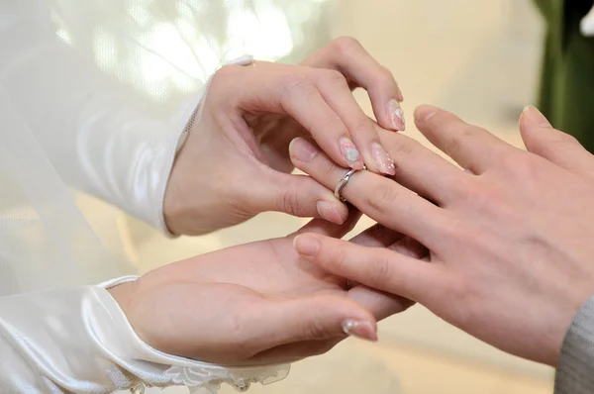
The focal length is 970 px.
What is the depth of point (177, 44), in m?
0.543
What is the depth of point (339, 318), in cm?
38.7
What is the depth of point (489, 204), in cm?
44.2
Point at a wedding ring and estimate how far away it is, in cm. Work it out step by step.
Position in the image: (344, 183)
Endpoints: (336, 197), (363, 165)
Size in pixels = √((363 − 336)² + (197 − 165)²) = 42 px
Actual size ≈ 2.0 cm
Distance = focal length × actual size ÷ size in pixels = 970 × 2.0 ÷ 42 = 46.2 cm
